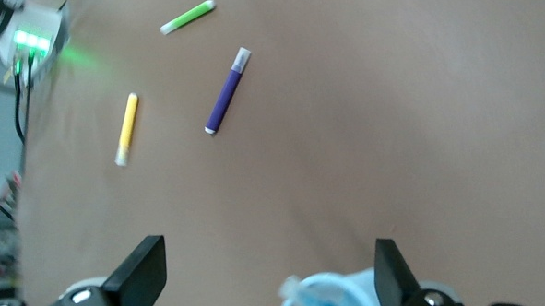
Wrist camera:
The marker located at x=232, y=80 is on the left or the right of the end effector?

left

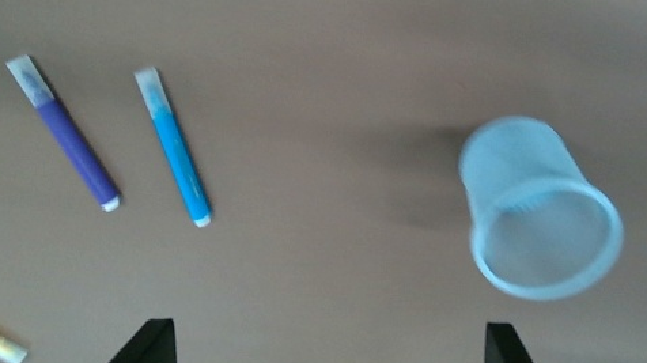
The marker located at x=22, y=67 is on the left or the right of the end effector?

left

